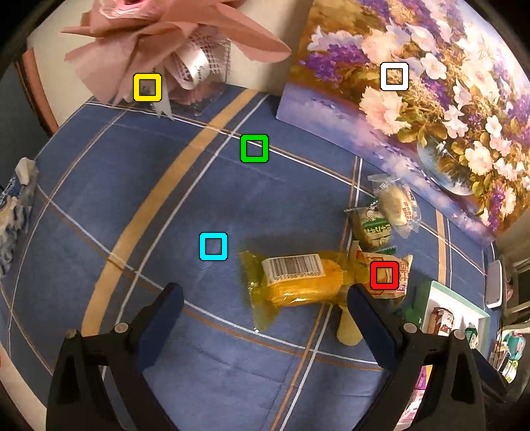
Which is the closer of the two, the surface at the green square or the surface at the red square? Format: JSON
{"estimate": "surface at the red square"}
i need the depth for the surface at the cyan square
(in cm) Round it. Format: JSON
{"estimate_cm": 21}
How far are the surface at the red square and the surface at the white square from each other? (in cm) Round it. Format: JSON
{"estimate_cm": 27}
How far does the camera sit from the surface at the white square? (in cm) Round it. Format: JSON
{"estimate_cm": 18}
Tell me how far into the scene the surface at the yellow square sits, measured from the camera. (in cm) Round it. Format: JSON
{"estimate_cm": 20}
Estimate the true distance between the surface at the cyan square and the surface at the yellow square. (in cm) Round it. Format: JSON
{"estimate_cm": 24}
